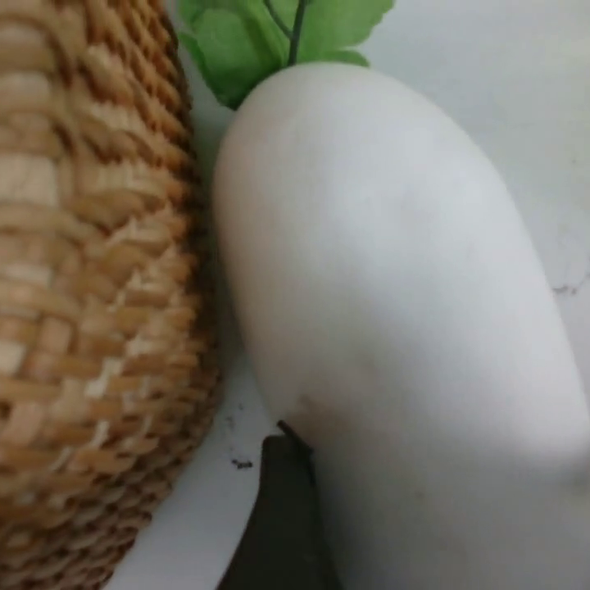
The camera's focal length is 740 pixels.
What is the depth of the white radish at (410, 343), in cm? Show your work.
True span ≈ 4.6 cm
Opposite edges: (262, 392), (553, 296)
Span in pixels = √((553 - 262)² + (392 - 296)²) = 306 px
Distance = focal length · true span / span in pixels = 740 · 4.6 / 306 = 11.1 cm
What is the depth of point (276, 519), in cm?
8.6
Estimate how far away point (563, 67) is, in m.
0.169
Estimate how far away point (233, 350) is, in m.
0.163
